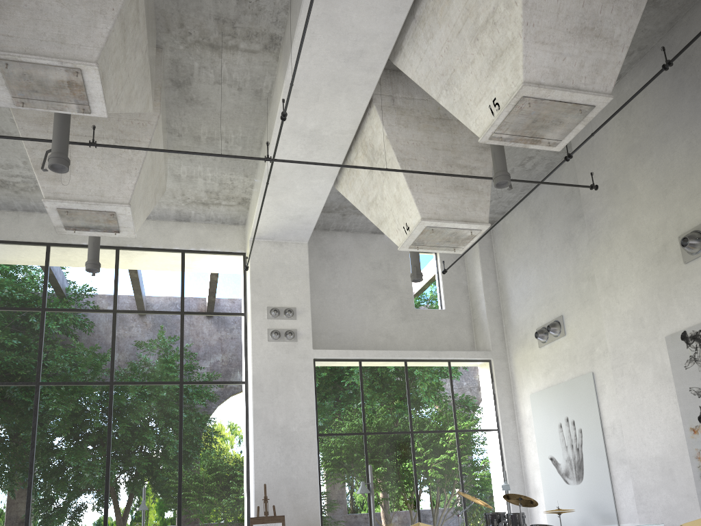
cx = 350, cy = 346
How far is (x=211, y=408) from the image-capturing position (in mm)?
31019

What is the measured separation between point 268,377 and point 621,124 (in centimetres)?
855

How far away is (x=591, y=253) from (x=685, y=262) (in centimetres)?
230

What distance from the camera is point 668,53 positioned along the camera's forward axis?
959 cm

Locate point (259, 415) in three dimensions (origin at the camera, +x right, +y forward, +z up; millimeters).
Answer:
(-1988, 13180, -1505)

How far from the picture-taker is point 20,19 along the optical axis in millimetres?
5687

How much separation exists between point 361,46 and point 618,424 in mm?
7993

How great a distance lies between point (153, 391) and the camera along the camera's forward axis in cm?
2640

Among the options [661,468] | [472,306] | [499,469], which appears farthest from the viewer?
[499,469]

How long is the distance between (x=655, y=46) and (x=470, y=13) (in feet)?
15.0

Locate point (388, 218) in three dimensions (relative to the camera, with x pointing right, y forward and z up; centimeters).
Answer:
(66, 1049, 224)

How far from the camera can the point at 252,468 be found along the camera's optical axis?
513 inches

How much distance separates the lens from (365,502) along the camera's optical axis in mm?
59401

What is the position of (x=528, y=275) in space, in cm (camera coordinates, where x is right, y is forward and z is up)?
(424, 1429, 169)

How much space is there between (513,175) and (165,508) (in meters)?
49.6

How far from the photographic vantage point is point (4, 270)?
93.9ft

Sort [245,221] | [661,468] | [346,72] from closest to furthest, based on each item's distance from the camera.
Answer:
1. [346,72]
2. [661,468]
3. [245,221]

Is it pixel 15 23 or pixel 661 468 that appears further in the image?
pixel 661 468

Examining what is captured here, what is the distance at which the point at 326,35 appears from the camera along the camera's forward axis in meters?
8.29

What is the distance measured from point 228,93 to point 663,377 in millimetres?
8654

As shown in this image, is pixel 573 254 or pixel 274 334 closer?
pixel 573 254

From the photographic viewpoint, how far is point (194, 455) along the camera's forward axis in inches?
1079

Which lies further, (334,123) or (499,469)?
(499,469)
